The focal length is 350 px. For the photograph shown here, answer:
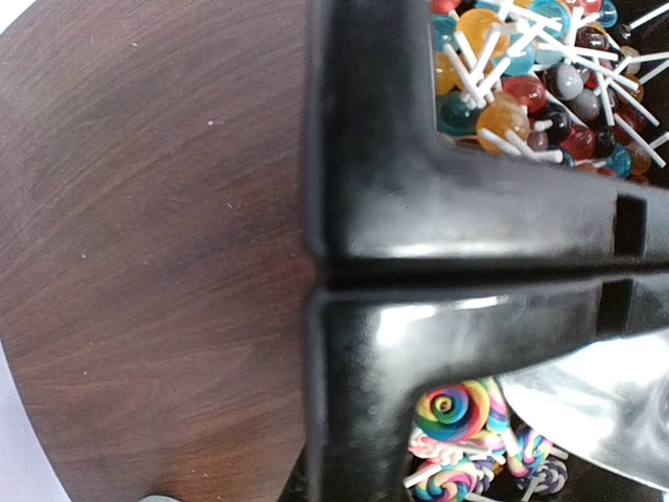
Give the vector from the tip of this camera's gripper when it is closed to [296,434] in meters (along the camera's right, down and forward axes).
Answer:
(-0.029, 0.051, 0.101)

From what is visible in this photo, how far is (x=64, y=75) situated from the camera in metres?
0.206

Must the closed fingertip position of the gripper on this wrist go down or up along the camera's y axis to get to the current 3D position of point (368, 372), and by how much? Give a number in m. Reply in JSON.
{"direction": "up", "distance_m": 0.041}

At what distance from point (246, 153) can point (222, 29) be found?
9.9 centimetres

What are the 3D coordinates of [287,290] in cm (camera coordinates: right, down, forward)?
(-3.1, 1.6, 19.4)

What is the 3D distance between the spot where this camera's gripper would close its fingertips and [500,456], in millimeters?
70

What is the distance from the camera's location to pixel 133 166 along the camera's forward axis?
0.658ft

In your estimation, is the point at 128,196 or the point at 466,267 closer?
the point at 466,267

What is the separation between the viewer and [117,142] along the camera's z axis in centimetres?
20.2

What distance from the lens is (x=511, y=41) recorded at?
0.090 m

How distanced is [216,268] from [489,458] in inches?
6.73

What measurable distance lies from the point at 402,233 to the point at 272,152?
176mm

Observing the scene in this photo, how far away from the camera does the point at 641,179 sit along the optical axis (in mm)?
109

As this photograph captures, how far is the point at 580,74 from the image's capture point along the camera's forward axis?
9.9 cm

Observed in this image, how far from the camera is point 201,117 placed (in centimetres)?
19.7

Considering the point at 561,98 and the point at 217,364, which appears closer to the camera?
the point at 561,98

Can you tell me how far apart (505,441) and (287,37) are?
0.250 meters

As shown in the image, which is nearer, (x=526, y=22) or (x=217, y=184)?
(x=526, y=22)

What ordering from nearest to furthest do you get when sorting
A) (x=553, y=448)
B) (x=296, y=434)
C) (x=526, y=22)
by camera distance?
1. (x=526, y=22)
2. (x=553, y=448)
3. (x=296, y=434)

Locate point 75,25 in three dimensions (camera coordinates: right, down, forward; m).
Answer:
(-0.245, -0.216, 0.207)

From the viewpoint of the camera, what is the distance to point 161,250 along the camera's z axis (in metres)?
0.199

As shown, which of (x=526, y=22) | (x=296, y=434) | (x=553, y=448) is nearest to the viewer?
(x=526, y=22)

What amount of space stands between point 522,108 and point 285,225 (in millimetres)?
136

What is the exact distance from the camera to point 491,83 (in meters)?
0.094

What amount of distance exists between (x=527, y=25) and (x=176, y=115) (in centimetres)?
20.4

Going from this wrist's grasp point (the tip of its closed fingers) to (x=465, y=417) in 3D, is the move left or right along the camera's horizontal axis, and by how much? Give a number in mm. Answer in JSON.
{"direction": "right", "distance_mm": 42}

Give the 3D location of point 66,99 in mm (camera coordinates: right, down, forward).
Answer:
(-227, -132, 206)
